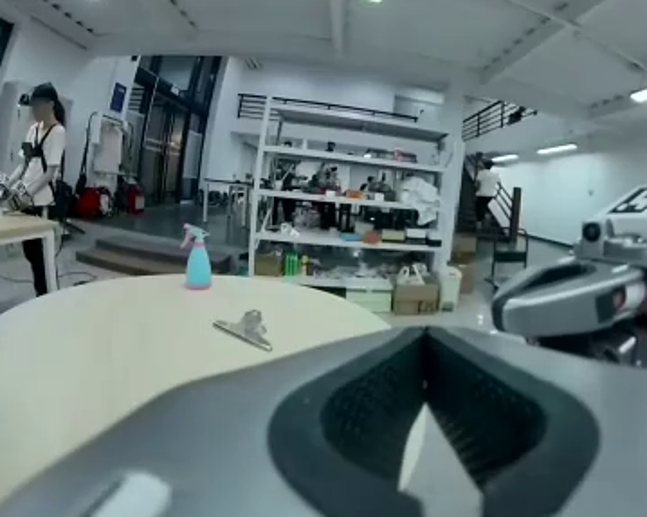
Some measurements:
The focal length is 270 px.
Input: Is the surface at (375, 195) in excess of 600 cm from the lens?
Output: no
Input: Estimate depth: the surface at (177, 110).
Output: 568.3 cm
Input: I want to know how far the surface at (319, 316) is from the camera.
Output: 83.2 cm
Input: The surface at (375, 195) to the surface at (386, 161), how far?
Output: 38.9 cm
